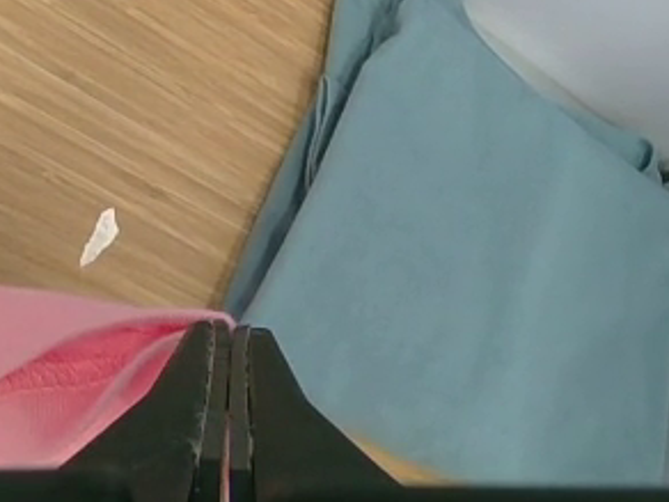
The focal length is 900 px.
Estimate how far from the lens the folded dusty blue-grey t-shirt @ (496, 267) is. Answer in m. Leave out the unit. 0.461
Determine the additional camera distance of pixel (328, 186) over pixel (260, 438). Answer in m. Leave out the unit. 0.316
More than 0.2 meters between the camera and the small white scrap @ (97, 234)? yes
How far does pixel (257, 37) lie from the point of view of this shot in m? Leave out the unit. 0.443
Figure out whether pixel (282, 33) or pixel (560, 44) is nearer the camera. pixel (282, 33)
